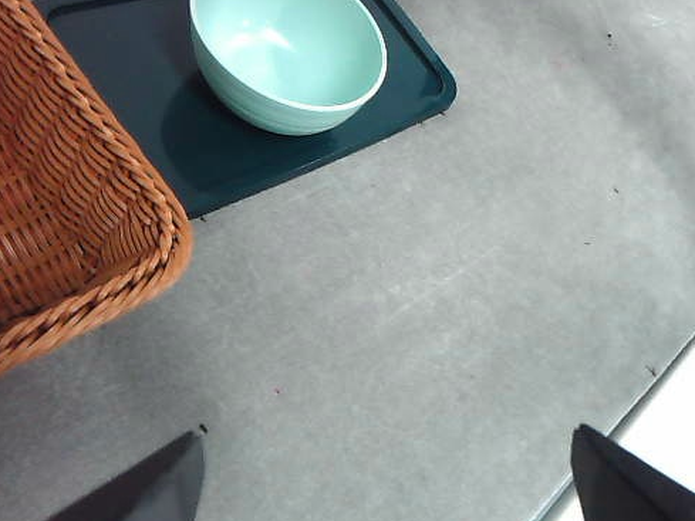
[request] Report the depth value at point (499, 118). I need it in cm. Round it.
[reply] It's roughly 52 cm from the lens.
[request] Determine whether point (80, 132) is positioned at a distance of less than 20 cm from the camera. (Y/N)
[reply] N.
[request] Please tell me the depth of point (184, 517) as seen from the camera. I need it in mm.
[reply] Its depth is about 112 mm.
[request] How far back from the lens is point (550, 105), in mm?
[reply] Looks like 555 mm.
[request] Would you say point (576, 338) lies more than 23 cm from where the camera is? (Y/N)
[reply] Y.
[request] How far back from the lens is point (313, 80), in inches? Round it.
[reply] About 18 in from the camera.
